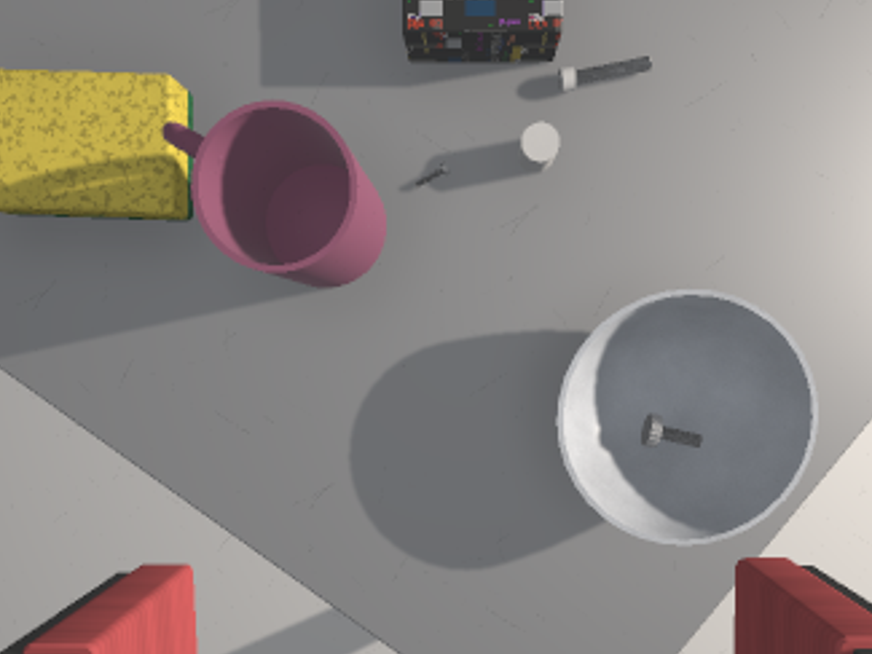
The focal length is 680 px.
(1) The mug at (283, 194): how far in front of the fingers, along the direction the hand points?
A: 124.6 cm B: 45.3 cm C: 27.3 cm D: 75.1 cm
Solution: C
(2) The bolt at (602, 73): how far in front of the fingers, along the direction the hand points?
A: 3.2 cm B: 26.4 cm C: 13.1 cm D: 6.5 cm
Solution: B
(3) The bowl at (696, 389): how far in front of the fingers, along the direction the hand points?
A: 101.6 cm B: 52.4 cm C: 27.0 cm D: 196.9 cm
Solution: C
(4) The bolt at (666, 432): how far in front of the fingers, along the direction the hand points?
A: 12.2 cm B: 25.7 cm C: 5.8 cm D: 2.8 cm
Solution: B
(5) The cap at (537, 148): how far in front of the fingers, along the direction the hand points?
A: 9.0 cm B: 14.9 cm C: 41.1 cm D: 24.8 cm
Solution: D
